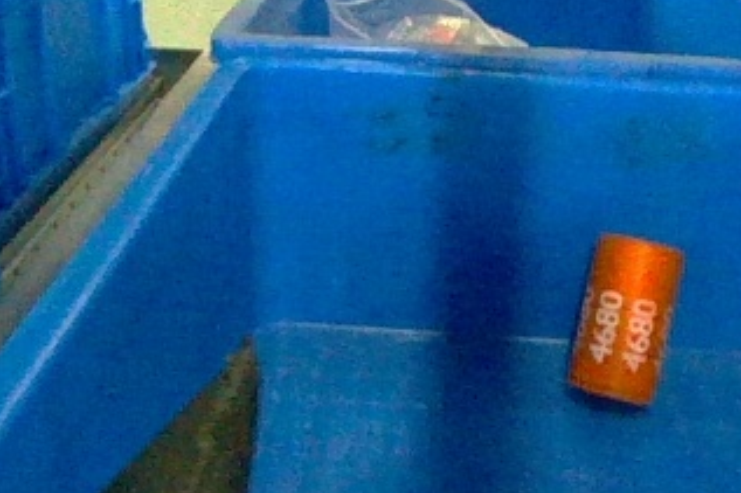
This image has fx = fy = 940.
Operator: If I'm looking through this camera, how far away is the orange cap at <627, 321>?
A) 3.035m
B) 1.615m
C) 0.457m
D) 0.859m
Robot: C
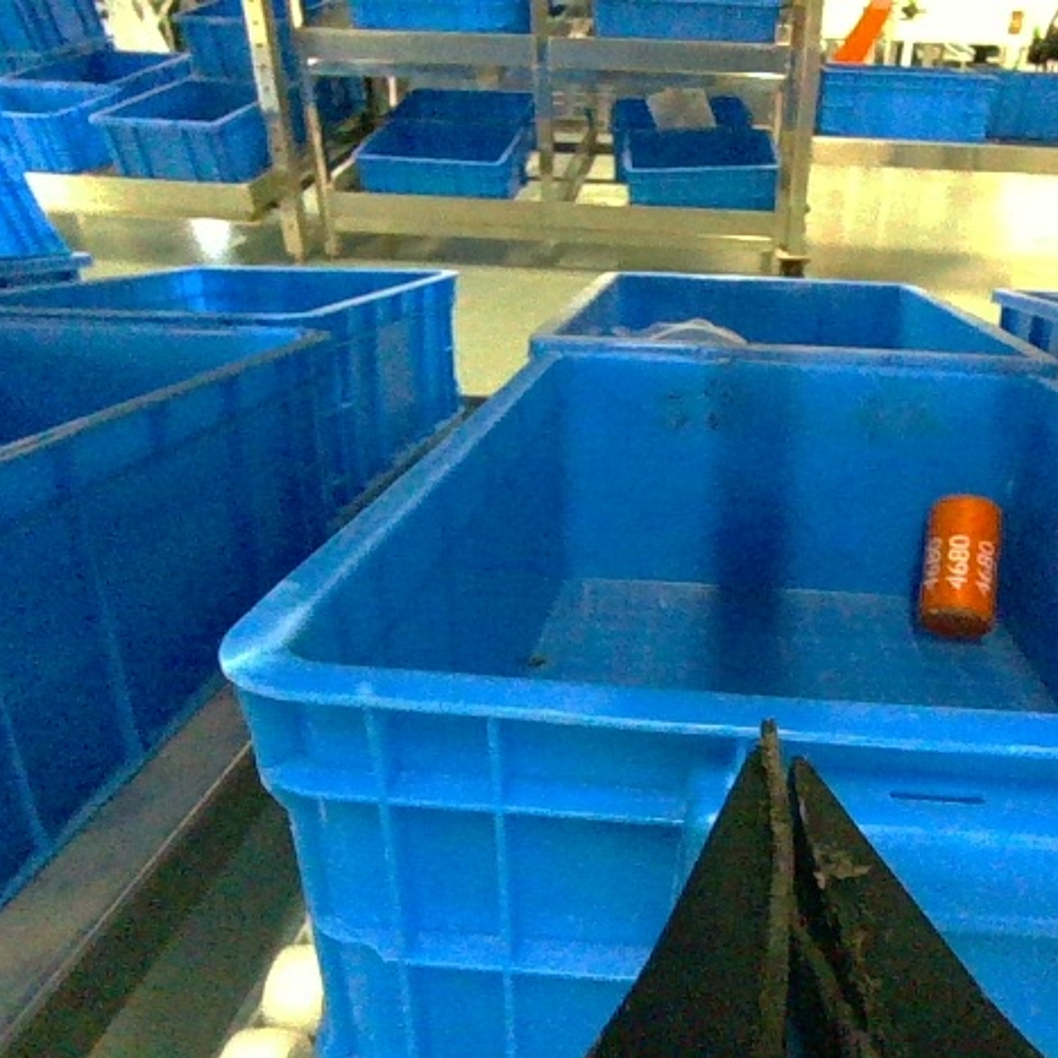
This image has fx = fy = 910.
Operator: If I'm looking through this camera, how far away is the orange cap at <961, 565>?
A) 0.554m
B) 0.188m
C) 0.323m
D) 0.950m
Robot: A
